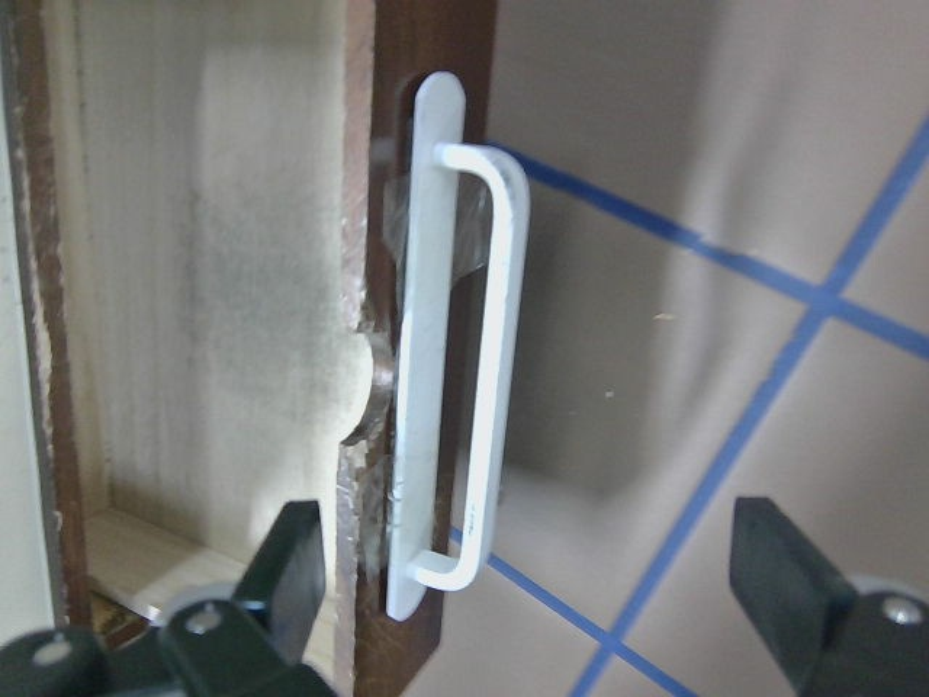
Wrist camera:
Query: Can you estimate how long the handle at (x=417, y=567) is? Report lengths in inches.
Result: around 6.5 inches
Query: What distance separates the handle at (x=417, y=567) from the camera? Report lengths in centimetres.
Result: around 26.3 centimetres
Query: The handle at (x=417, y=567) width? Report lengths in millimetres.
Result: around 39 millimetres
